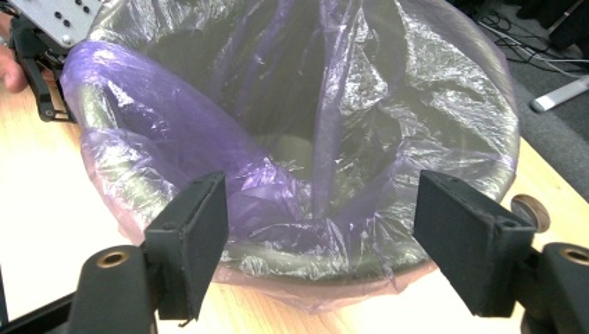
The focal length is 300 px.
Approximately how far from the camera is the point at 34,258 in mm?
270

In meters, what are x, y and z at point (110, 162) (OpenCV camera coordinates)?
(-0.068, -0.002, 0.111)

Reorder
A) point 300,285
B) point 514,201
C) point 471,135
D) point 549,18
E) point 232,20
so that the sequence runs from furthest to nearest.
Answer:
point 549,18 > point 514,201 > point 232,20 > point 471,135 > point 300,285

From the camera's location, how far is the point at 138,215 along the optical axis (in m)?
0.092

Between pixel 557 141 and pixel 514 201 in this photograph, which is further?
pixel 557 141

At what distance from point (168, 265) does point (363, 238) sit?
74mm

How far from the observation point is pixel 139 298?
52 millimetres

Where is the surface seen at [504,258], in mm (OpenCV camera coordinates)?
(45, 20, 64)

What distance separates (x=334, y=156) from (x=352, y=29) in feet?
0.247

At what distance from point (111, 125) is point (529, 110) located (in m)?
1.725

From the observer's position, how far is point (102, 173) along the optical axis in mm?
110

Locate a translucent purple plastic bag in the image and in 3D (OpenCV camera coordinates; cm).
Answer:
(334,105), at (2.4, -3.7, 18.1)

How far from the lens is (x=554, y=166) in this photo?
1.242 m

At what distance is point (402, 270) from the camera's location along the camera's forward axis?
0.344 ft

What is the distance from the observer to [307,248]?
111 millimetres

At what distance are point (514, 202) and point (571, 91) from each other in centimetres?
154.0

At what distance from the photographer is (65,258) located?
10.77 inches

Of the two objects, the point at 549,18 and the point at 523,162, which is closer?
the point at 523,162
